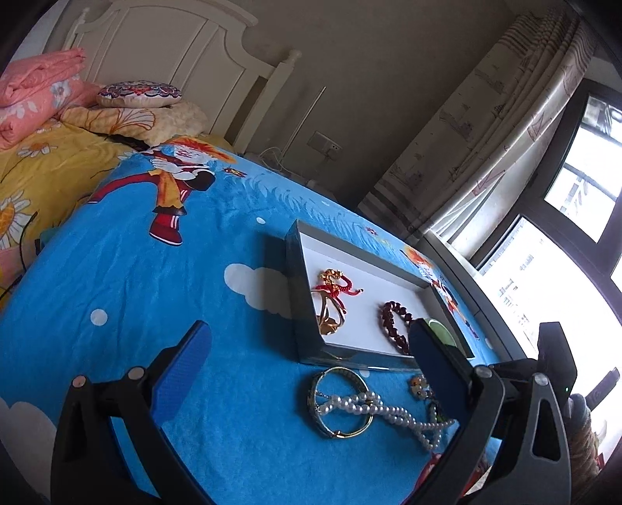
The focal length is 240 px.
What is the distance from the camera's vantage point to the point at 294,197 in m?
0.44

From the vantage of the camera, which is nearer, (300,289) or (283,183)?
(300,289)

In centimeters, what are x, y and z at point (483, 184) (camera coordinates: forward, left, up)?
(70.1, -65.1, 26.7)

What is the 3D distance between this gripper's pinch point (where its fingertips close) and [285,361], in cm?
6.0

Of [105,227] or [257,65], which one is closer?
[105,227]

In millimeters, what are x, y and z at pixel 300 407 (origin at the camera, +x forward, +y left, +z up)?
(142, 6, -104)

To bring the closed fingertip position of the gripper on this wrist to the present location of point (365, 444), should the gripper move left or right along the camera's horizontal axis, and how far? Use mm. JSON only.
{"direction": "right", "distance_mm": 42}

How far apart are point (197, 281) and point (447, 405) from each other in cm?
18.3

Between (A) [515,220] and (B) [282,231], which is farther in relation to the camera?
(A) [515,220]

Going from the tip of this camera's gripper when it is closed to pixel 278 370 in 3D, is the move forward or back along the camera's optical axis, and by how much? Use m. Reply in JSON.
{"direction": "forward", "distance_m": 0.027}

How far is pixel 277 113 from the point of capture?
100.2 cm

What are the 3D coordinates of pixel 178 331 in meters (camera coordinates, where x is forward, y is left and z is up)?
(0.136, 0.087, -0.050)

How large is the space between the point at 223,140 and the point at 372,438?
1.16 metres

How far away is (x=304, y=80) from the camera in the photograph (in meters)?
0.92

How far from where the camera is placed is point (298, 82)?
918mm

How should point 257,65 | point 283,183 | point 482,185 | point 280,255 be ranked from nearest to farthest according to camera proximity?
point 280,255 < point 283,183 < point 482,185 < point 257,65

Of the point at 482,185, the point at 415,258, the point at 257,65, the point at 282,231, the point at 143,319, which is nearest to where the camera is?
the point at 143,319

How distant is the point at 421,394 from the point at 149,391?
0.25 m

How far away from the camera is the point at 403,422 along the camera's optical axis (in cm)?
16.2

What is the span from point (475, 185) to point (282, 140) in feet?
2.92

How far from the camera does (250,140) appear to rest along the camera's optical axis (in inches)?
40.55

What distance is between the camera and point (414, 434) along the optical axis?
16.1cm

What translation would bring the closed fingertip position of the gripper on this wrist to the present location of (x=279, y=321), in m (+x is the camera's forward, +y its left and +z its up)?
(0.064, 0.025, -0.020)

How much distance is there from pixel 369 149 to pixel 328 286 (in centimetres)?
113.0

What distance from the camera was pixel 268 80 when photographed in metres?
0.86

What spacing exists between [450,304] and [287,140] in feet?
3.31

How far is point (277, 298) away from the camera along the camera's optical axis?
21.4 centimetres
